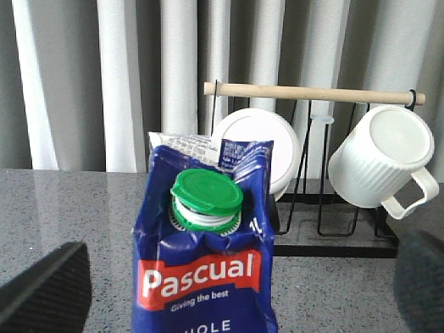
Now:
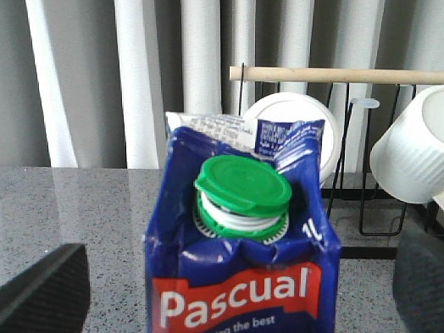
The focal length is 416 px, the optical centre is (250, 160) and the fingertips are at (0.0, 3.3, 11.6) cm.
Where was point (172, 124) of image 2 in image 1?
[154, 143]
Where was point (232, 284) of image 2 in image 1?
[197, 265]
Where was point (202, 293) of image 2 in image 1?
[175, 271]
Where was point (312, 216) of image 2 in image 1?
[256, 216]
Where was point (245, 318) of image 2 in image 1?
[206, 291]
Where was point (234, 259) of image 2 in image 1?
[199, 246]
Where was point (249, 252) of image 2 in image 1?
[209, 241]
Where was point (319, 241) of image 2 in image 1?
[260, 234]
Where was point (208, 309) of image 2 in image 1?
[178, 283]
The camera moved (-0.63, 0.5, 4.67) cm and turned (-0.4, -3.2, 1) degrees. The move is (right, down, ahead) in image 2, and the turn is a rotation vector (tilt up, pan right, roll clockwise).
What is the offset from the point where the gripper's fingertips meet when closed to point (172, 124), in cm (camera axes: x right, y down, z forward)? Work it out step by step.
Match in image 1: (154, 143)
Lens distortion: small
With the camera's turn undone = (154, 143) rotated by (0.4, 3.2, -1) degrees = (178, 142)
Parallax in y = 142 - 124 = 18 px
Pixels from centre = 142 - 160 = -18 px
Depth = (focal length * move down - pixels from centre * move ahead) / parallax = (416 * 0.5 - (-18) * 4.67) / 18 = (208 - (-84.06)) / 18 = 292.06 / 18 = 16.2 cm
Right of the camera = (x - centre x) * depth / focal length = (172 - 250) * 16.2 / 416 = -3.0 cm
Down from the camera = (y - centre y) * depth / focal length = (124 - 160) * 16.2 / 416 = -1.4 cm
From the fingertips = (right, down, depth) - fingertips = (-3.0, -1.4, 16.2) - (0.0, 3.3, 11.6) = (-3.0, -4.7, 4.6) cm
Is that point where the fingertips would close? no
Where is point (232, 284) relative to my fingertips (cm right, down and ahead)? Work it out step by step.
Match in image 1: (197, 265)
Lens distortion: small
With the camera's turn undone = (197, 265) rotated by (0.4, 3.2, -1) degrees = (222, 262)
Parallax in y = 262 - 284 = -22 px
Pixels from centre = 262 - 160 = 102 px
Depth = (focal length * move down - pixels from centre * move ahead) / parallax = (416 * 0.5 - 102 * 4.67) / (-22) = (208 - 476.34) / (-22) = -268.34 / (-22) = 12.2 cm
Right of the camera = (x - centre x) * depth / focal length = (232 - 250) * 12.2 / 416 = -0.5 cm
Down from the camera = (y - centre y) * depth / focal length = (284 - 160) * 12.2 / 416 = 3.6 cm
From the fingertips = (right, down, depth) - fingertips = (-0.5, 3.6, 12.2) - (0.0, 3.3, 11.6) = (-0.5, 0.3, 0.6) cm
Is that point where the fingertips would close? yes
